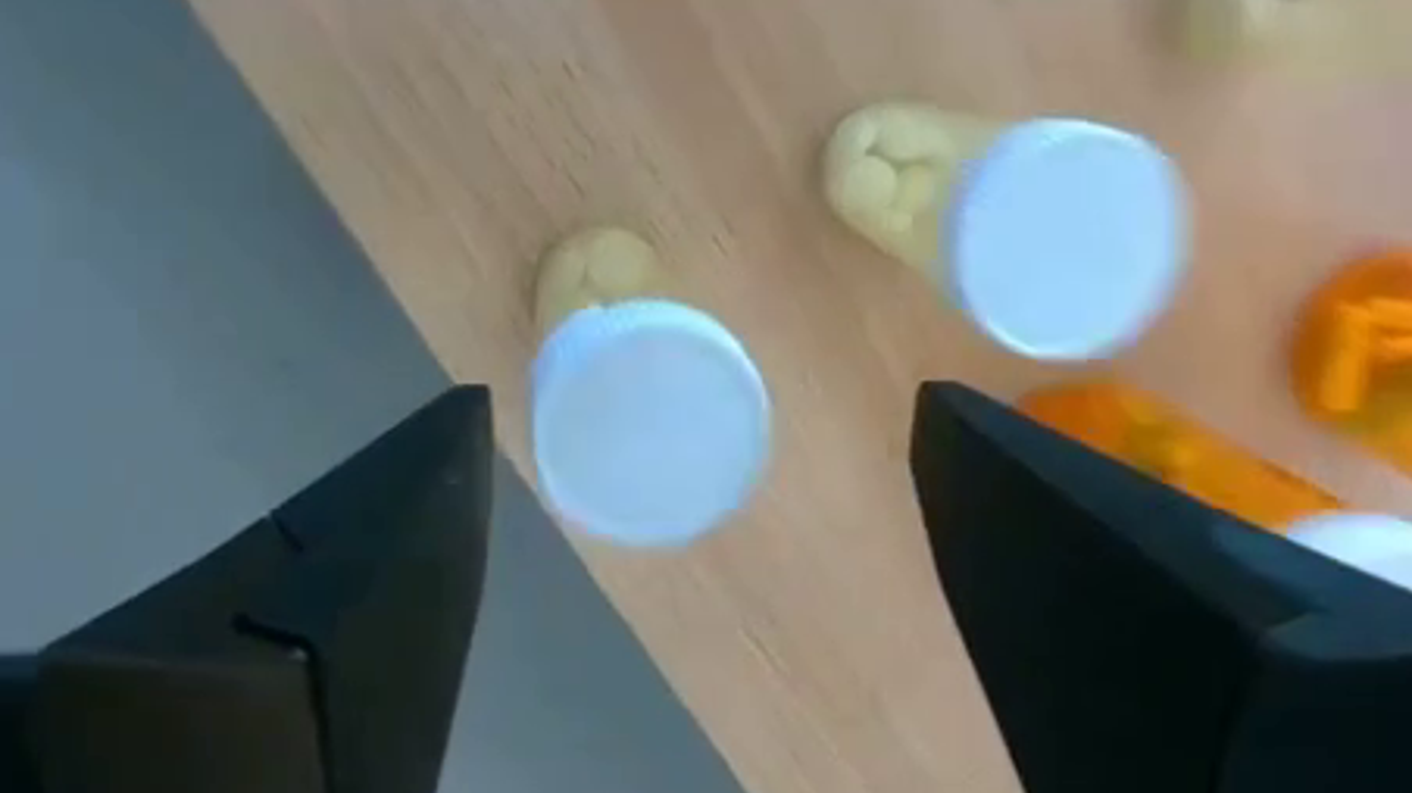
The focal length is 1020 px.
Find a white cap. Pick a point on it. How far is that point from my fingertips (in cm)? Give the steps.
Where the fingertips would meet: at (728, 444), depth ~ 10.9 cm
White cap: at (648, 379), depth ~ 10.8 cm
Ahead = object depth - fingertip depth = 10.8 - 10.9 = -0.1 cm
Right of the fingertips ~ -0.9 cm
Down from the fingertips ~ -0.7 cm
Distance = sqrt(ahead**2 + right**2 + down**2) = sqrt((-0.1)**2 + (-0.9)**2 + (-0.7)**2) = 1.1 cm
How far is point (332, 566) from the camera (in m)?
0.068
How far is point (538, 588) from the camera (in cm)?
22.9
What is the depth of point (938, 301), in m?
0.176
